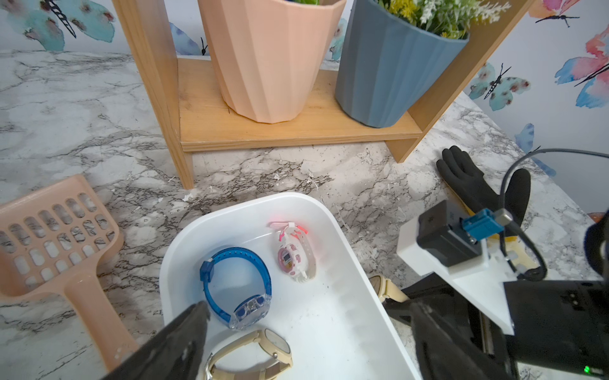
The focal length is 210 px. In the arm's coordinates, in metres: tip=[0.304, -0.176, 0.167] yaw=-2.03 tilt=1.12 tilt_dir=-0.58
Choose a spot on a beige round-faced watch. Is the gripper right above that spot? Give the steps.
Beige round-faced watch: at (271, 342)
Going straight down, the gripper lands at: (274, 338)
Offset right in the image ≈ -0.002 m
Offset up in the image ≈ -0.002 m
Image right, in the arm's axes = (cos(yaw), sin(yaw)) = (cos(-2.03), sin(-2.03)) = (-0.443, -0.896)
Image up, in the arm's axes = (-sin(yaw), cos(yaw)) = (0.896, -0.443)
Move = offset right × image right + offset up × image up = -0.002 × (-0.443, -0.896) + (-0.002) × (0.896, -0.443) = (-0.001, 0.003) m
Target = tip + move = (0.304, -0.176) + (-0.001, 0.003) = (0.303, -0.173) m
Distance to move = √((-0.001)² + 0.003²) = 0.003 m
Lined up (within 0.02 m)? 0.003 < 0.02, so yes
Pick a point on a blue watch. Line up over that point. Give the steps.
Blue watch: at (250, 312)
Going straight down, the gripper lands at: (274, 338)
Offset right in the image ≈ -0.025 m
Offset up in the image ≈ 0.018 m
Image right, in the arm's axes = (cos(yaw), sin(yaw)) = (cos(-2.03), sin(-2.03)) = (-0.443, -0.896)
Image up, in the arm's axes = (-sin(yaw), cos(yaw)) = (0.896, -0.443)
Move = offset right × image right + offset up × image up = -0.025 × (-0.443, -0.896) + 0.018 × (0.896, -0.443) = (0.027, 0.014) m
Target = tip + move = (0.304, -0.176) + (0.027, 0.014) = (0.331, -0.162) m
Distance to move = √(0.027² + 0.014²) = 0.030 m
Lined up already (within 0.02 m)? 0.030 ≥ 0.02, so no
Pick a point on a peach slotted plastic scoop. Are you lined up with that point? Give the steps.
Peach slotted plastic scoop: at (60, 231)
Going straight down, the gripper lands at: (274, 338)
Offset right in the image ≈ -0.225 m
Offset up in the image ≈ 0.084 m
Image right, in the arm's axes = (cos(yaw), sin(yaw)) = (cos(-2.03), sin(-2.03)) = (-0.443, -0.896)
Image up, in the arm's axes = (-sin(yaw), cos(yaw)) = (0.896, -0.443)
Move = offset right × image right + offset up × image up = -0.225 × (-0.443, -0.896) + 0.084 × (0.896, -0.443) = (0.175, 0.164) m
Target = tip + move = (0.304, -0.176) + (0.175, 0.164) = (0.479, -0.012) m
Distance to move = √(0.175² + 0.164²) = 0.240 m
Lined up (within 0.02 m)? 0.240 ≥ 0.02, so no
